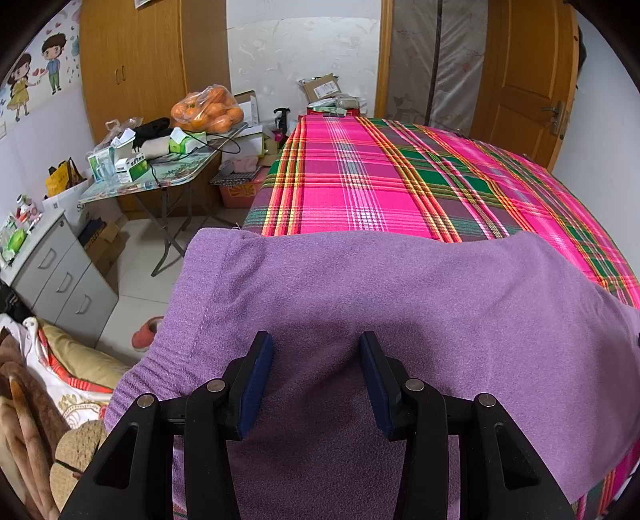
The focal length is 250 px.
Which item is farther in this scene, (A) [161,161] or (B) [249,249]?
(A) [161,161]

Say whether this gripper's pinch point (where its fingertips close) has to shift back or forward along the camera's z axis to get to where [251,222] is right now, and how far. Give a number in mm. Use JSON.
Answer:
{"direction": "forward", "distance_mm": 70}

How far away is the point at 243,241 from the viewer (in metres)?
0.148

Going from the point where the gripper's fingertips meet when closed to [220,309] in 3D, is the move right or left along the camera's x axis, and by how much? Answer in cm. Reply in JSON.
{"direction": "left", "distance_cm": 5.0}

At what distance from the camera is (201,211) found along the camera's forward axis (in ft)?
4.328

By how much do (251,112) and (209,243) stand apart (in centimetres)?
155.1

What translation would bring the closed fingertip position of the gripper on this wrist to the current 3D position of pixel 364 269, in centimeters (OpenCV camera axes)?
(2.7, -3.8, 1.4)

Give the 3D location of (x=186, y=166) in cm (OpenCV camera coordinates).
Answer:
(-39.3, -32.3, 60.8)

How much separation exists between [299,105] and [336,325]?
1.651 m

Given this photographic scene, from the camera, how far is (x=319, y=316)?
125mm

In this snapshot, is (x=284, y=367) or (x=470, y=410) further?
(x=284, y=367)

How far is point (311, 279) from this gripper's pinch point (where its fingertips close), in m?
0.033

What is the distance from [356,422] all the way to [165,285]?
1199 millimetres

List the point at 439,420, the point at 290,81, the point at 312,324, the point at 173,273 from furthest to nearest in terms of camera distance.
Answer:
the point at 290,81 → the point at 173,273 → the point at 312,324 → the point at 439,420

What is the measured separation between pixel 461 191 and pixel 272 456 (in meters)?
0.318

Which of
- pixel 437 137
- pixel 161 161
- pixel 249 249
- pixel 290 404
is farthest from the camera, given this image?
pixel 161 161

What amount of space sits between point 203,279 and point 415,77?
1.980 metres

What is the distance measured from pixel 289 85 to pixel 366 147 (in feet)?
4.513

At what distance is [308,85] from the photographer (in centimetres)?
114.3

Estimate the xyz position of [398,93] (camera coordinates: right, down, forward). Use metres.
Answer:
(0.587, -1.327, 1.372)

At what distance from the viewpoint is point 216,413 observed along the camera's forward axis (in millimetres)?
63

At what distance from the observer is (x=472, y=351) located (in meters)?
0.112

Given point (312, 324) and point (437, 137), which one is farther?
point (437, 137)

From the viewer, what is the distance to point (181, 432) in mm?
60

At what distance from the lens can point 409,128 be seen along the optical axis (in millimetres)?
448

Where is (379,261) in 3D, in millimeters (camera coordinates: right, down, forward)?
(38, -9, 148)

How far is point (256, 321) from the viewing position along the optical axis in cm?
12.0
